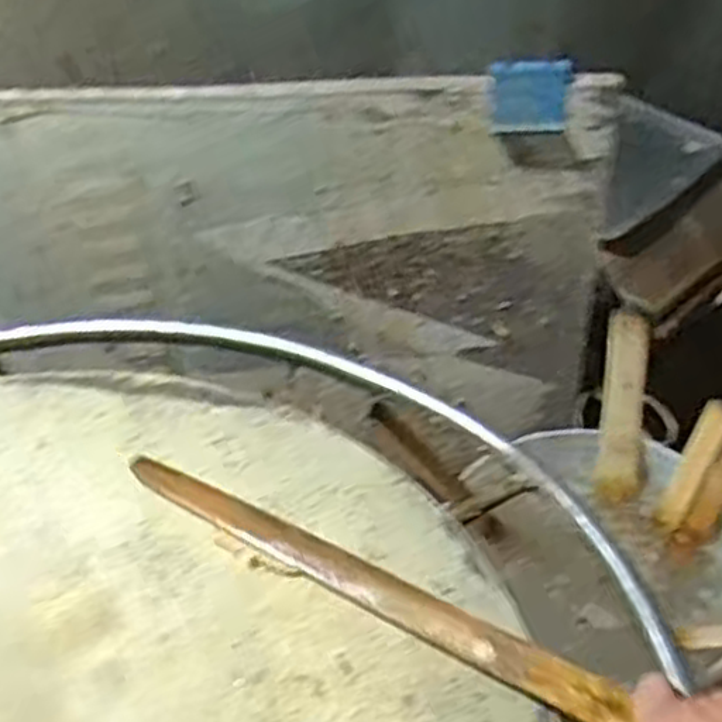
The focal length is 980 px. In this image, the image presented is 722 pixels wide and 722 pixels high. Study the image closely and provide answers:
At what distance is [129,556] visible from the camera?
0.630 m

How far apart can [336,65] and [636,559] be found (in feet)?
2.486

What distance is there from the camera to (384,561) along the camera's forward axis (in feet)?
2.042

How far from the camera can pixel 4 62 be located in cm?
96.4

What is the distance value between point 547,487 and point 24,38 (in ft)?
2.148

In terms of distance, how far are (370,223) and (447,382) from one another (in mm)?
208

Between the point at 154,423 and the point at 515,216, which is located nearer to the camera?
the point at 154,423

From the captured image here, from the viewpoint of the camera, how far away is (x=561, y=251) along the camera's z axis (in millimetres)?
972

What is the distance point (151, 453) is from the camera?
0.690 meters

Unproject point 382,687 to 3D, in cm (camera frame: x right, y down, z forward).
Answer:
(1.3, 19.2, 55.5)

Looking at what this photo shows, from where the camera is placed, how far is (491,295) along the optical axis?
3.256 ft

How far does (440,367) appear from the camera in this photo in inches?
41.25

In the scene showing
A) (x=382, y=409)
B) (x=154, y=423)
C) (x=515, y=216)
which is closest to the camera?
(x=154, y=423)

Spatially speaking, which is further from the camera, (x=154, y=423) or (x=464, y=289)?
(x=464, y=289)

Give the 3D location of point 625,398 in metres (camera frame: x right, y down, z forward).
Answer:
(0.247, 0.036, 0.904)

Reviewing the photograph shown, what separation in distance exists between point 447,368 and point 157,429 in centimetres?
41.4

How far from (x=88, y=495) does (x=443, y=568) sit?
0.246 meters

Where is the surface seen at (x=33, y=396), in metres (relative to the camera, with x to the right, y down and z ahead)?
(-0.241, 0.029, 0.737)

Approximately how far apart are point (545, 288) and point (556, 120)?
17.5cm

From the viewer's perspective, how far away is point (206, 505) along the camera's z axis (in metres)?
0.656

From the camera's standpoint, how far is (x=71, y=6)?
1001 mm

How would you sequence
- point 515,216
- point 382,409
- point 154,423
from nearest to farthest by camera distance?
point 154,423
point 382,409
point 515,216
